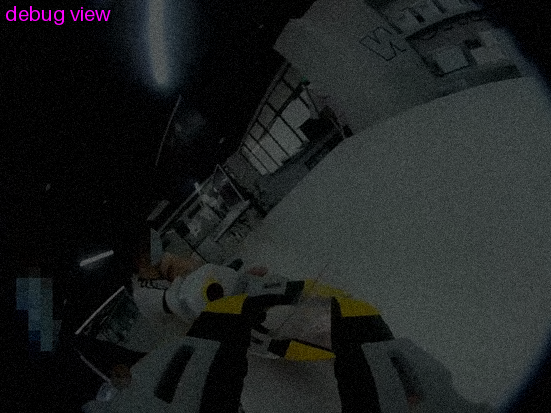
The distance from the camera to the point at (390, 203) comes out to 318 millimeters.
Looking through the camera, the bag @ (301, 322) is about 156 millimeters away.
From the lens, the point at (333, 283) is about 270 millimeters away.
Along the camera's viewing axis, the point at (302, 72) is 2268 millimeters out.
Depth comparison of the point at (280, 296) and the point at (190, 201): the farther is the point at (190, 201).
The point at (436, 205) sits 216 millimeters from the camera.
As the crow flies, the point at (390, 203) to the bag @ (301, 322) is 283 millimeters.
